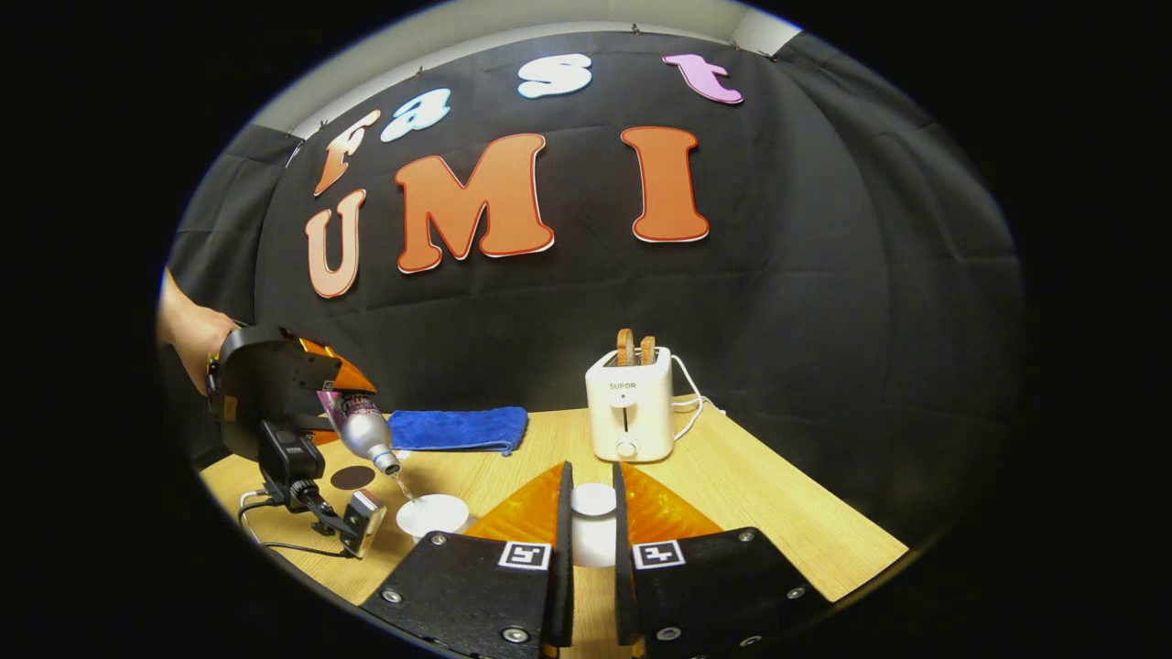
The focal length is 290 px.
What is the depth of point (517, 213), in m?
0.520
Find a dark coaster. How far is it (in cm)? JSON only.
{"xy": [360, 474], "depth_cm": 34.2}
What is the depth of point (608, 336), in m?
0.592
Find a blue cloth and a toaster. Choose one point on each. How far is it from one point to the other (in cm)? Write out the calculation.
Blue cloth: at (425, 431), depth ≈ 51.3 cm
Toaster: at (628, 390), depth ≈ 37.2 cm
Difference across the image ≈ 41.9 cm
Depth difference = 51.3 − 37.2 = 14.1 cm
Straight-line distance = √(difference across the image² + depth difference²) = √(41.9² + 14.1²) = 44.2 cm
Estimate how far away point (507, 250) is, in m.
0.540
